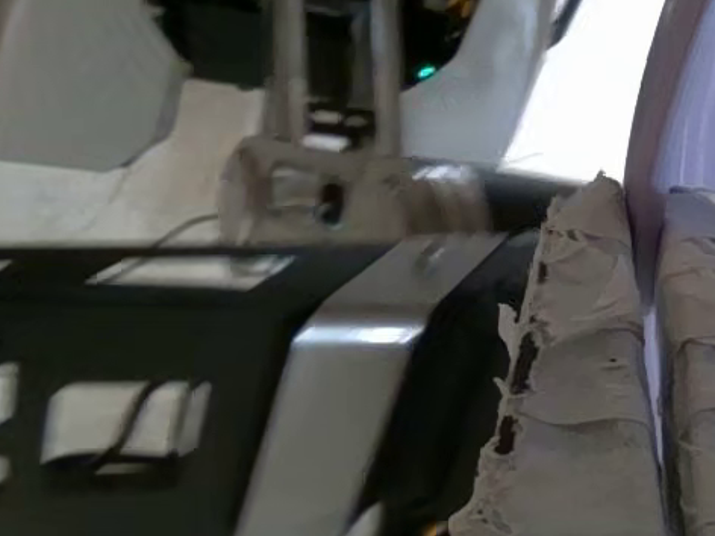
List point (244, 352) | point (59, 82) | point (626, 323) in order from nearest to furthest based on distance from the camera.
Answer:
point (626, 323), point (244, 352), point (59, 82)

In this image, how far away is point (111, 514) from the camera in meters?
0.452

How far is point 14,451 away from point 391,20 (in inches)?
26.03

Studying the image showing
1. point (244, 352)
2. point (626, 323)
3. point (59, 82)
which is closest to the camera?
point (626, 323)

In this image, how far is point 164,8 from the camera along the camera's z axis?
1019 millimetres

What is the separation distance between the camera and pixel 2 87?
1011mm

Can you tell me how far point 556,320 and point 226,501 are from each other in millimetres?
374

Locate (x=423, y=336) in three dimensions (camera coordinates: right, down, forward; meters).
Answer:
(0.029, 0.029, 0.428)

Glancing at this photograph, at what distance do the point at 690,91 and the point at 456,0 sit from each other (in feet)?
3.192

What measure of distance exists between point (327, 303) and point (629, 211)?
0.931 ft

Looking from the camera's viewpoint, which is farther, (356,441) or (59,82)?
(59,82)

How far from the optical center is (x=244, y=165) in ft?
2.843

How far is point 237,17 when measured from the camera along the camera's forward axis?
106.4 cm

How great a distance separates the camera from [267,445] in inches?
17.46

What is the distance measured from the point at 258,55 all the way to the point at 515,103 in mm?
294

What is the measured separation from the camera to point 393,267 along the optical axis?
439mm

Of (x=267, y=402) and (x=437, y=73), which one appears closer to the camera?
(x=267, y=402)

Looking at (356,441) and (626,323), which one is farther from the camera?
(356,441)

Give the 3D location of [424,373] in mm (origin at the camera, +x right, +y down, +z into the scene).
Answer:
(31, 47, 443)

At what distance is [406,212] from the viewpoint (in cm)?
52.7

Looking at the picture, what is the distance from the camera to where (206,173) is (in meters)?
1.433

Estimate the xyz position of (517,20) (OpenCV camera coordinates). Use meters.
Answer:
(0.176, -0.273, 1.075)

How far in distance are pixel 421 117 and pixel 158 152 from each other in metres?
0.415
